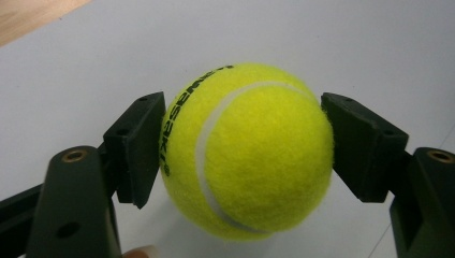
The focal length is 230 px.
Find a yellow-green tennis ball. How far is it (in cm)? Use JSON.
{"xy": [247, 138], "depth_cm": 5.8}
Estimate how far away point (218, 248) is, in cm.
14.7
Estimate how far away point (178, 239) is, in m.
0.147
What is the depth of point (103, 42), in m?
0.194
